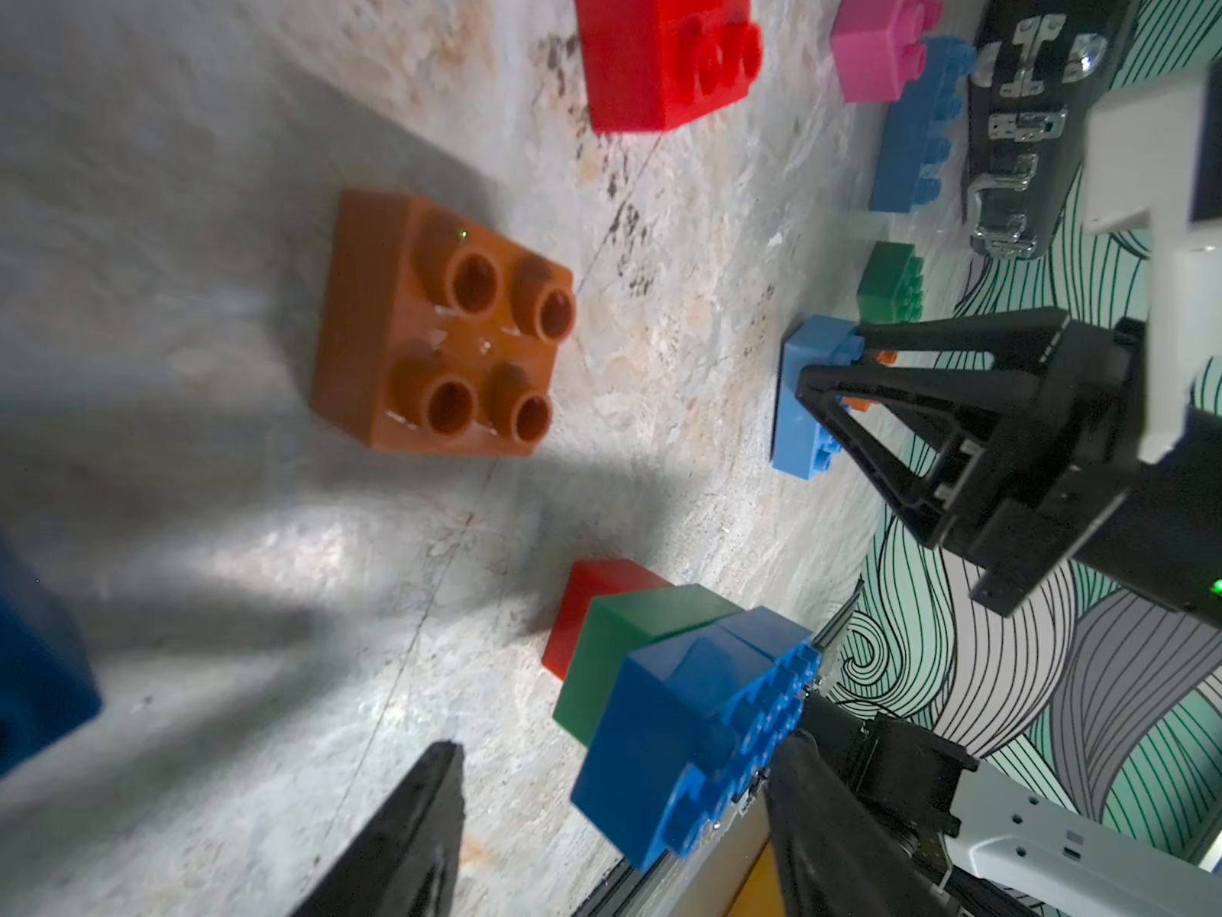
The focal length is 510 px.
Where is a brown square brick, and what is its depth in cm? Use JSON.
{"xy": [441, 326], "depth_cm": 7.4}
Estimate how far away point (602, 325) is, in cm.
13.1
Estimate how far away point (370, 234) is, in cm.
7.1
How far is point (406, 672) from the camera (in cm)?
11.5
